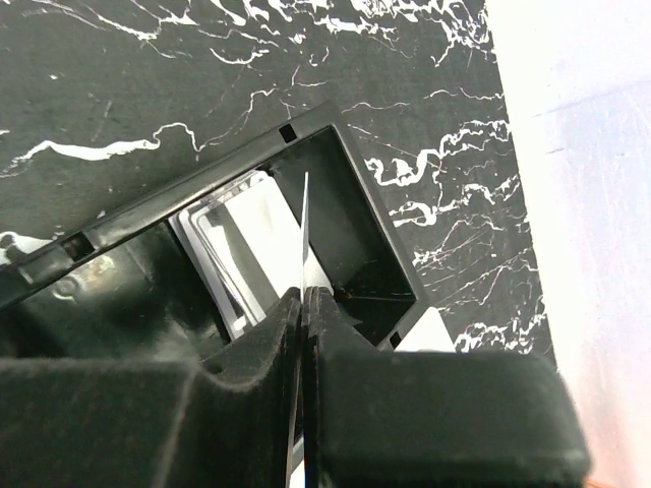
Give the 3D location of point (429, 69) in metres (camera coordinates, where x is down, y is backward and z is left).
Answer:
(-0.162, -0.360, -0.094)

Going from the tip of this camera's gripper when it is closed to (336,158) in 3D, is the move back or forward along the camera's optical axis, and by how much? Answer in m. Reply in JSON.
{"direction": "forward", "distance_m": 0.051}

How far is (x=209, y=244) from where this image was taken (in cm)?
21.3

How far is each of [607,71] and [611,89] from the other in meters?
0.018

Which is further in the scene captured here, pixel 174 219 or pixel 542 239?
pixel 542 239

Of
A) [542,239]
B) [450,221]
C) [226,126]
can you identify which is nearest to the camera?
[226,126]

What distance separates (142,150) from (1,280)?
11.1 cm

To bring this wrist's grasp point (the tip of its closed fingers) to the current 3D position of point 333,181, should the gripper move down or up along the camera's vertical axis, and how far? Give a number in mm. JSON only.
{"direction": "up", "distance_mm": 52}

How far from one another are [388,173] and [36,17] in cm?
23.2

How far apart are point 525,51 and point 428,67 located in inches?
5.99

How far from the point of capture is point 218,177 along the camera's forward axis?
153mm

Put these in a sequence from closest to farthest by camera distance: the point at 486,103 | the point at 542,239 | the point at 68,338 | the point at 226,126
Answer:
the point at 68,338, the point at 226,126, the point at 486,103, the point at 542,239

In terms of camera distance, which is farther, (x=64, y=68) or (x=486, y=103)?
(x=486, y=103)

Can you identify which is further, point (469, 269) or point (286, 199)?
point (469, 269)

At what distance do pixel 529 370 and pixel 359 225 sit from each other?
0.181 m

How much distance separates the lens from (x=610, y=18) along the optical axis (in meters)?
0.371

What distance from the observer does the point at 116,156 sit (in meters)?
0.198

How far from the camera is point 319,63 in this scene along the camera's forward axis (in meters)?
0.282

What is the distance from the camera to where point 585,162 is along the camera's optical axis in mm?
421

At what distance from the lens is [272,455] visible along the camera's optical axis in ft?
0.207

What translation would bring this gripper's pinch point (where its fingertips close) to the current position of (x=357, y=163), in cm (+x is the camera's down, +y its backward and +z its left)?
(-5.9, -4.8, -2.4)

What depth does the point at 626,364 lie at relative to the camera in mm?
448

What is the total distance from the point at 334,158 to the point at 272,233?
61 millimetres

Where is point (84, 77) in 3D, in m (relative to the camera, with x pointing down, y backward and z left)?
(-0.082, -0.192, 0.117)

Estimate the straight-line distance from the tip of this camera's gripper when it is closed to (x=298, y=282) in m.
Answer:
0.093

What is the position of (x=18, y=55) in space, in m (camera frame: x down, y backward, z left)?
(-0.086, -0.177, 0.137)

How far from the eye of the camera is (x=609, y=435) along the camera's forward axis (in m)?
0.485
